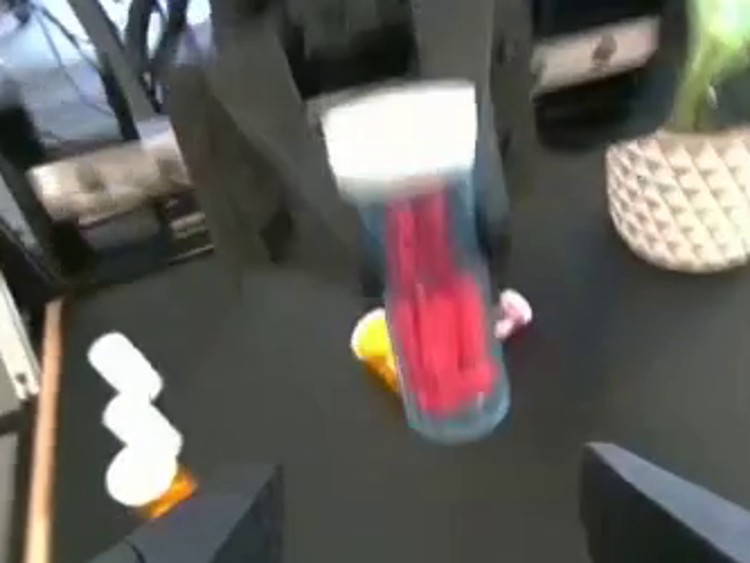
1. Needed: the hand-frame displacement taking the fingertips to the bottle at (402,129).
Left by 0.007 meters, up by 0.050 meters, forward by 0.026 meters
